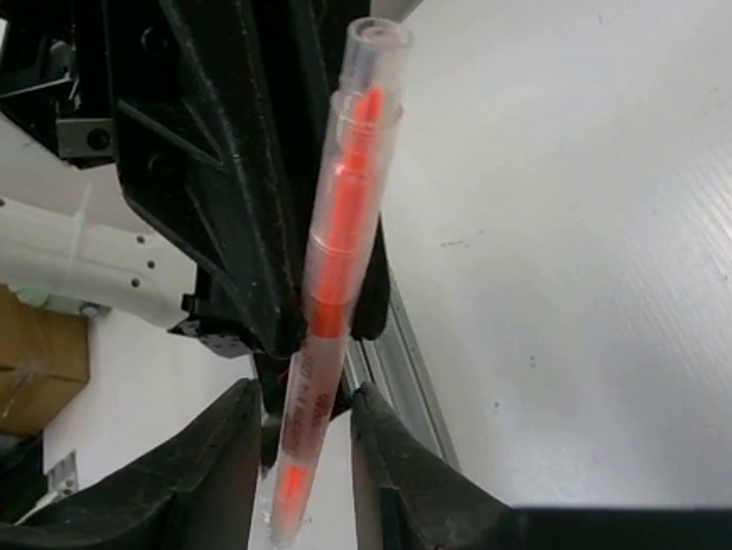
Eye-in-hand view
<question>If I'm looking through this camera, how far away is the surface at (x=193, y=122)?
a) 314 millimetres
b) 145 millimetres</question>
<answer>b)</answer>
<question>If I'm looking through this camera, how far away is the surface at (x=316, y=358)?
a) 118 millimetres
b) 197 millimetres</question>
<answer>a)</answer>
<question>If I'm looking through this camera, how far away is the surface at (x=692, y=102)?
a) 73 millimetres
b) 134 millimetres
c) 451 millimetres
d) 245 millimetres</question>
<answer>c)</answer>
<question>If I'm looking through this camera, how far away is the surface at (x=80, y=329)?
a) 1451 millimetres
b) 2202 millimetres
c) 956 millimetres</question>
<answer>c)</answer>
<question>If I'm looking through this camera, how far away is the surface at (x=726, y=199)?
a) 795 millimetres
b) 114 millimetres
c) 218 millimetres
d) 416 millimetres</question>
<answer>d)</answer>
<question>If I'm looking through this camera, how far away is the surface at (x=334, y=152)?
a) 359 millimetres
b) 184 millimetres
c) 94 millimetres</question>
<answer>c)</answer>
